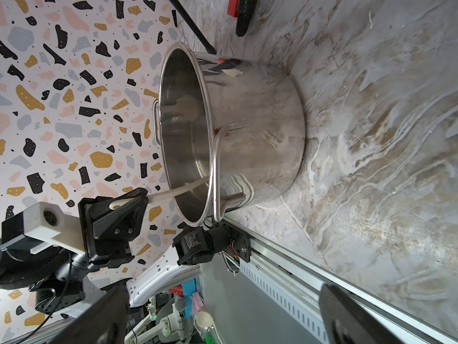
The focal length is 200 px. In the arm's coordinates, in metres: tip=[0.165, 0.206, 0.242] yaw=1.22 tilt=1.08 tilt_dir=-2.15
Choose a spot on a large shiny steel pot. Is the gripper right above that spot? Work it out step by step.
Large shiny steel pot: pixel (229, 120)
Spot straight below the gripper: (431, 205)
Gap right in the picture ≈ -0.146 m
Gap up in the picture ≈ 0.075 m
Picture right, in the arm's axes = (cos(yaw), sin(yaw)) = (cos(1.22), sin(1.22)) = (0.344, 0.939)
Picture up, in the arm's axes = (-sin(yaw), cos(yaw)) = (-0.939, 0.344)
Move = gap right × picture right + gap up × picture up = -0.146 × (0.344, 0.939) + 0.075 × (-0.939, 0.344) = (-0.121, -0.111) m
Goal = tip + move = (0.165, 0.206) + (-0.121, -0.111) = (0.044, 0.095) m
Distance to move = √((-0.121)² + (-0.111)²) = 0.164 m
Lined up (within 0.02 m)? 0.164 ≥ 0.02, so no
